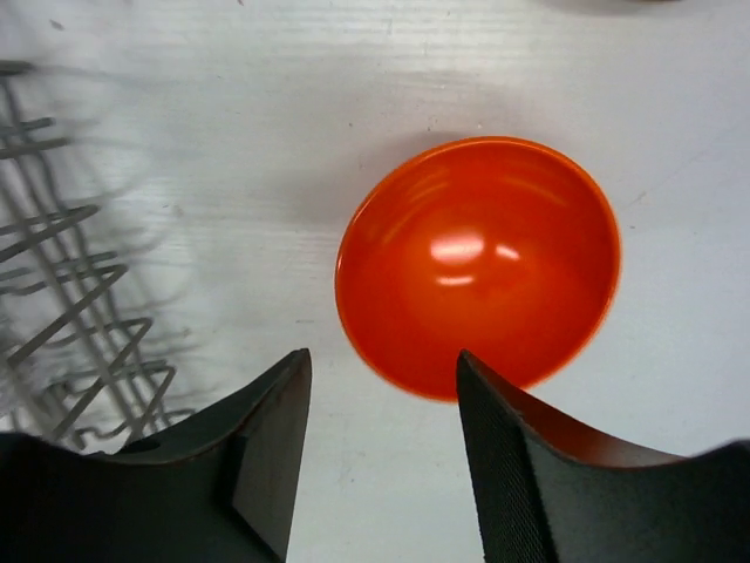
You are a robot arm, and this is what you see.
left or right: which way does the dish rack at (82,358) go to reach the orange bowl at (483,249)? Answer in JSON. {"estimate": "right"}
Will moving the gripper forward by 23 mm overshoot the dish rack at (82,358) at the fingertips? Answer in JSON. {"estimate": false}
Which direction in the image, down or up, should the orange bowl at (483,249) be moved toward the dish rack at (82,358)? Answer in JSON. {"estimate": "down"}
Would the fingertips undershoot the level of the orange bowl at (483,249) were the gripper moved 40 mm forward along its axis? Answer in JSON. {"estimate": true}
